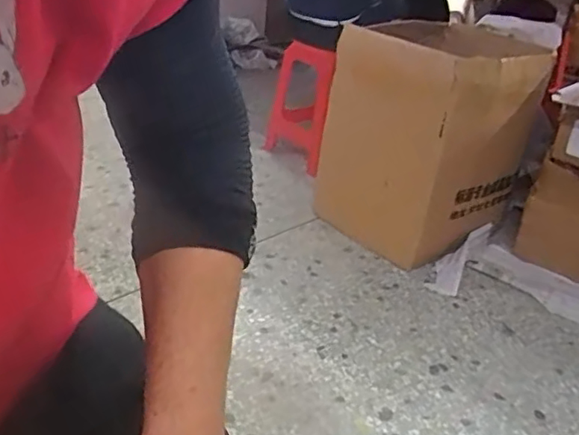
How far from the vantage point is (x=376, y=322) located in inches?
57.55

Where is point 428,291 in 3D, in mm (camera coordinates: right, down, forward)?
(377, 202, 1605)

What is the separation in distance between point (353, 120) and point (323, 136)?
127mm

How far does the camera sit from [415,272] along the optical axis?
1684 mm

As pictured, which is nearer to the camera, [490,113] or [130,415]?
[130,415]

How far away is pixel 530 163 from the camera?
76.16 inches

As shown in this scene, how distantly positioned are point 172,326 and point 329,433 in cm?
93.8

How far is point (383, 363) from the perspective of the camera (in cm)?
132.6

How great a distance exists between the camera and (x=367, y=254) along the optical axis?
1.754 meters

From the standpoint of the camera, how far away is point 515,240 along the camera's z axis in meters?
1.826

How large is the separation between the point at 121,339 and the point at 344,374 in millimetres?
917

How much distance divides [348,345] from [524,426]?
40.2cm

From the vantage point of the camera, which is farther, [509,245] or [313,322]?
[509,245]

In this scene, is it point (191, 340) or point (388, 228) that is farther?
point (388, 228)

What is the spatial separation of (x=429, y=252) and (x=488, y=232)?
0.844 ft

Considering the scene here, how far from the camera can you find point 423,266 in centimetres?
169.8

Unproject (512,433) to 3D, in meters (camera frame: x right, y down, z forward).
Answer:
(0.446, 0.431, 1.180)

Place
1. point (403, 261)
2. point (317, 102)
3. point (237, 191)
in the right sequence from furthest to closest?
1. point (317, 102)
2. point (403, 261)
3. point (237, 191)

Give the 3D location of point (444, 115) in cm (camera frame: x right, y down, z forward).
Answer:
(39.5, -25.9, 150.3)

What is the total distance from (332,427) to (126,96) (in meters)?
0.967

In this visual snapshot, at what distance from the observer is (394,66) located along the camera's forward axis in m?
1.643

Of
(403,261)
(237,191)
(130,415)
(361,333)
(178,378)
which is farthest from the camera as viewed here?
(403,261)

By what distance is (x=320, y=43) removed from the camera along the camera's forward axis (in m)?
1.980
